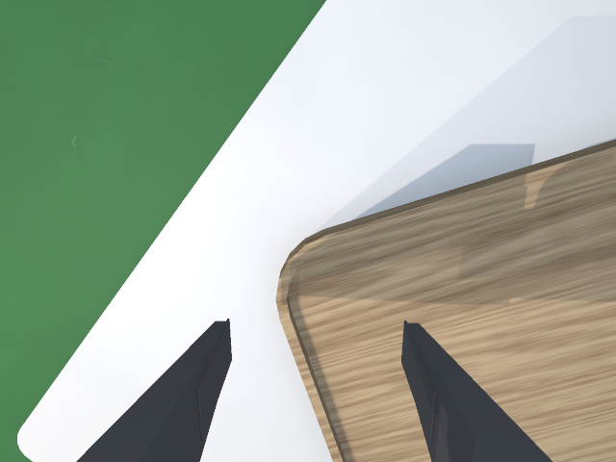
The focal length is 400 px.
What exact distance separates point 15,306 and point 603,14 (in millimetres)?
266

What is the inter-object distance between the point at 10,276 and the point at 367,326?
0.158 meters

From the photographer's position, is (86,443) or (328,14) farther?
(86,443)

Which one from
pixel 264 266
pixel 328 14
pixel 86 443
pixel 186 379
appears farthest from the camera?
pixel 86 443

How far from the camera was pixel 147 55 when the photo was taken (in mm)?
152

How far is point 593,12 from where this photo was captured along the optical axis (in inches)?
5.72

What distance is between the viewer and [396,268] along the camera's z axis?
16.9 centimetres

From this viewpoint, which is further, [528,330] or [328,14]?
[528,330]

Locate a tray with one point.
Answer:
(476, 298)

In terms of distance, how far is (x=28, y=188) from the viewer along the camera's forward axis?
0.166 metres

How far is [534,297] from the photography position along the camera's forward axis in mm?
171

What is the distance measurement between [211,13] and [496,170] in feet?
0.410

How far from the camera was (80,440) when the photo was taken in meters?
0.197

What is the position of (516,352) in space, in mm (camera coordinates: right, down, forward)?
(92, 54, 178)

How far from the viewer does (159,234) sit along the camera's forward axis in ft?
0.555

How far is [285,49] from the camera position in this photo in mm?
151

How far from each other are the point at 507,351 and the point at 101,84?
20.3 centimetres

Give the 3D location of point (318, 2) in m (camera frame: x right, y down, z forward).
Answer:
(0.004, -0.084, 0.147)
